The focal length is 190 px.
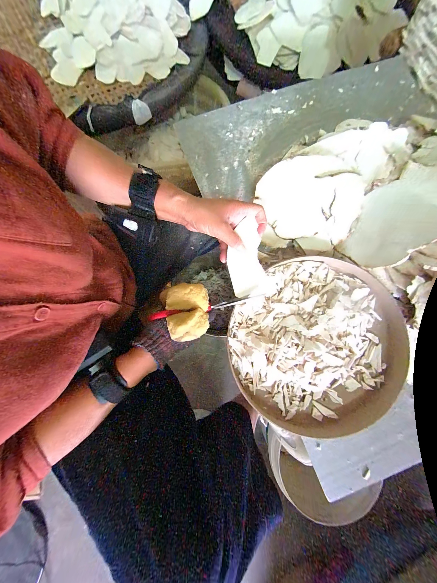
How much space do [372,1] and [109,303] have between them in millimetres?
1517

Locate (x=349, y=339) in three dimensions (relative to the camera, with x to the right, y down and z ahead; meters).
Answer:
(0.237, 0.087, 0.347)

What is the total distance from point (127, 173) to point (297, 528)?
1.069 metres

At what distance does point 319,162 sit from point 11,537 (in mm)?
1377

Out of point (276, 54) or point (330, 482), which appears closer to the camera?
point (330, 482)

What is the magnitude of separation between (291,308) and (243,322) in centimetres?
9.4

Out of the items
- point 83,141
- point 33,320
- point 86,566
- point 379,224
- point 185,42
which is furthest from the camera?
point 185,42

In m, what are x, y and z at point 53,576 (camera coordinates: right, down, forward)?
(-0.550, 0.952, 0.642)

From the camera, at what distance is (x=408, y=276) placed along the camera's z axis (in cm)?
33.2

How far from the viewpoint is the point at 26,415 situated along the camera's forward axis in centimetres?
16.6

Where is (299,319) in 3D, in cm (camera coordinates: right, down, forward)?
(14.7, 5.2, 34.8)

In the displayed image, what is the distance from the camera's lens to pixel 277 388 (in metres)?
0.354

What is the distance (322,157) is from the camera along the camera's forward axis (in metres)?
0.352

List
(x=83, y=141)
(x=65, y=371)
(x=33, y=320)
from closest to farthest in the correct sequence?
1. (x=33, y=320)
2. (x=65, y=371)
3. (x=83, y=141)

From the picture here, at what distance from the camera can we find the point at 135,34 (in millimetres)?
705

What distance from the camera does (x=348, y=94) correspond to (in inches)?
17.78

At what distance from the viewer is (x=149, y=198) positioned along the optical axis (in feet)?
0.881

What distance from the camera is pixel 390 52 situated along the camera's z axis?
491 millimetres

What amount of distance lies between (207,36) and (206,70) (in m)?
0.159

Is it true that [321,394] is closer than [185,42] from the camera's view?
Yes

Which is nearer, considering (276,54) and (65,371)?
(65,371)

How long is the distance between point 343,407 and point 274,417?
12.9 centimetres

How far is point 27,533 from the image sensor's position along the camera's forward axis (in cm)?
63.9
